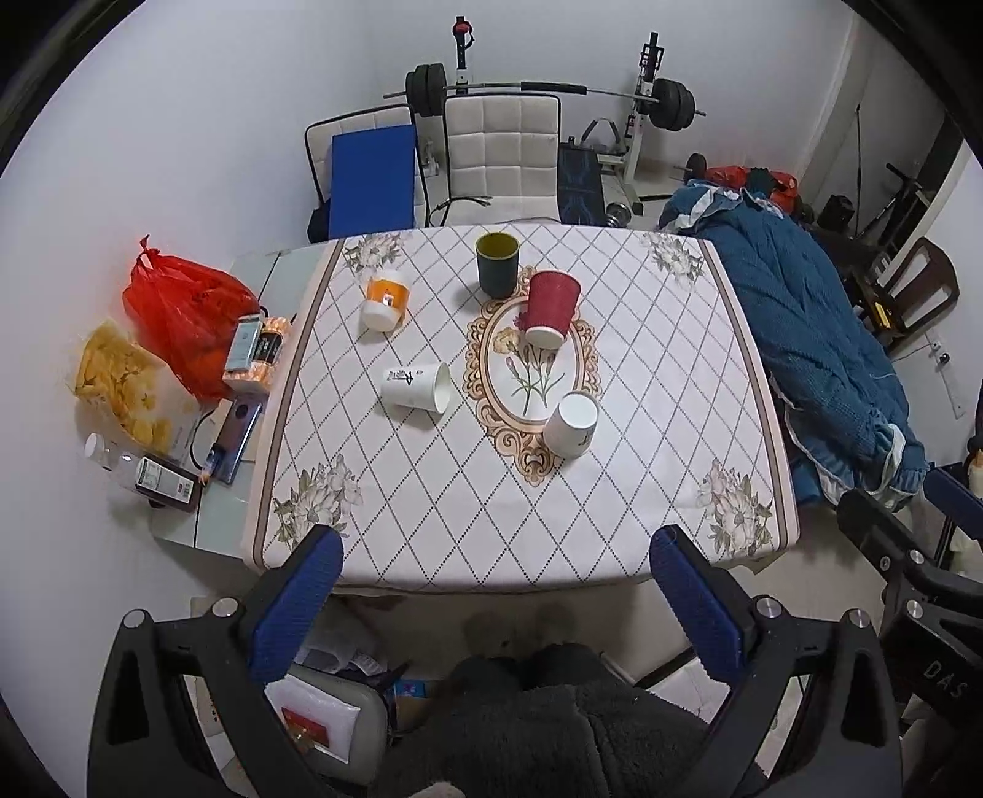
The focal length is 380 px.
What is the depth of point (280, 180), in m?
0.865
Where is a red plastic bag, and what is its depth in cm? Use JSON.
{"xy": [184, 312], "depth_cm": 47.5}
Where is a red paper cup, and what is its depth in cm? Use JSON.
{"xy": [550, 307], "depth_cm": 55.7}
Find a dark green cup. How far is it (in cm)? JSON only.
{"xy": [497, 263], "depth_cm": 55.9}
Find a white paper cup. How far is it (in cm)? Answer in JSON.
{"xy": [569, 423], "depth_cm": 45.5}
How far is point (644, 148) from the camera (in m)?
1.916
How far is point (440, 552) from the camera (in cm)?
47.4
